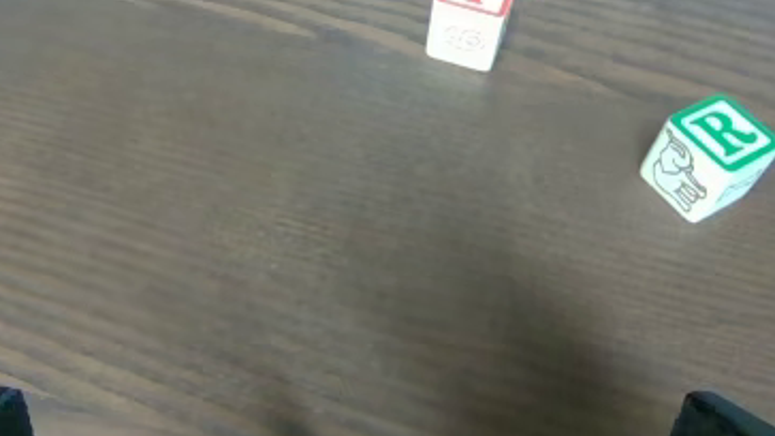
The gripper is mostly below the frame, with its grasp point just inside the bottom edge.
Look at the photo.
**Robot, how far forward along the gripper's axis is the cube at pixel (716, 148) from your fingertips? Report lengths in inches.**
approximately 6.0 inches

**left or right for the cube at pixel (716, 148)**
right

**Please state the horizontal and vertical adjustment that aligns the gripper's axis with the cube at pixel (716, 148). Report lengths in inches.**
5.1 inches to the right / 0.9 inches down

